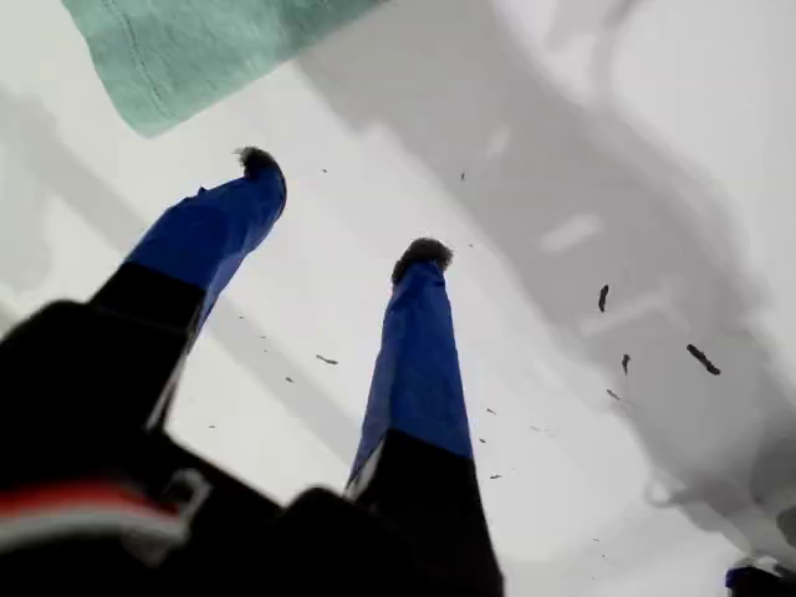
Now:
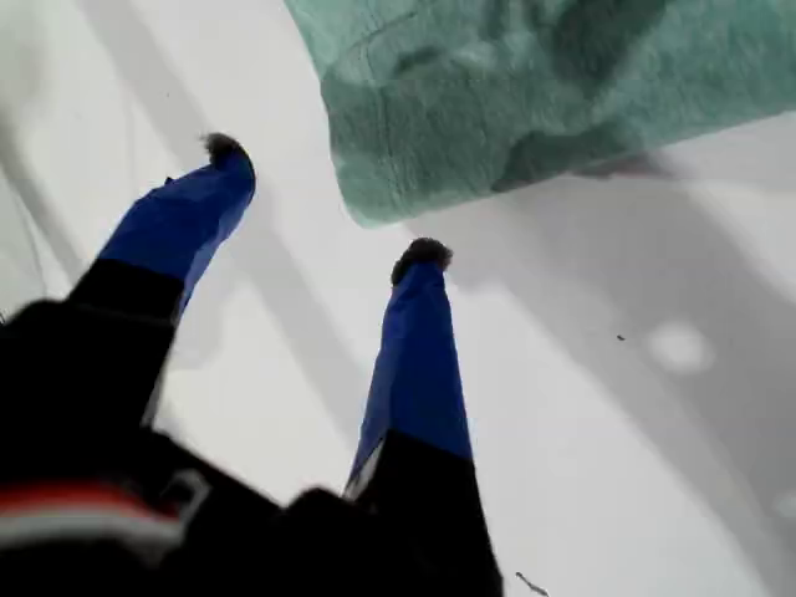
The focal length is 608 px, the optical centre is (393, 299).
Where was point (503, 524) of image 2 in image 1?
[299, 322]
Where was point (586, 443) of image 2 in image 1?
[327, 235]
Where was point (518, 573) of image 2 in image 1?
[321, 357]
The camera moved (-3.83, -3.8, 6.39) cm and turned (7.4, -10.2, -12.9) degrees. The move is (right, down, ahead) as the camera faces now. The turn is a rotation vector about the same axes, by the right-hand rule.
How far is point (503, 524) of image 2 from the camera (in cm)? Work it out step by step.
Same point in image 1: (299, 322)
Lens distortion: small
Without the rotation = (299, 322) rotated by (-7.4, 10.2, 12.9) degrees = (395, 391)
Shift in y = 391 − 524 = -133 px
Pixels from centre = 391 − 299 = 92 px
Depth = (focal length × move down − pixels from centre × move ahead) ÷ shift = (608 × (-3.8) − 92 × 6.39) ÷ (-133) = (-2310.4 − 587.88) ÷ (-133) = -2898.28 ÷ (-133) = 21.8 cm
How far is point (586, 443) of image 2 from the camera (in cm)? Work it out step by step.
Same point in image 1: (327, 235)
Lens distortion: small
Without the rotation = (327, 235) rotated by (-7.4, 10.2, 12.9) degrees = (442, 312)
Shift in x = 442 − 586 = -144 px
Pixels from centre = 442 − 393 = 49 px
Depth = (focal length × move right − pixels from centre × move ahead) ÷ shift = (608 × (-3.83) − 49 × 6.39) ÷ (-144) = (-2328.64 − 313.11) ÷ (-144) = -2641.75 ÷ (-144) = 18.3 cm
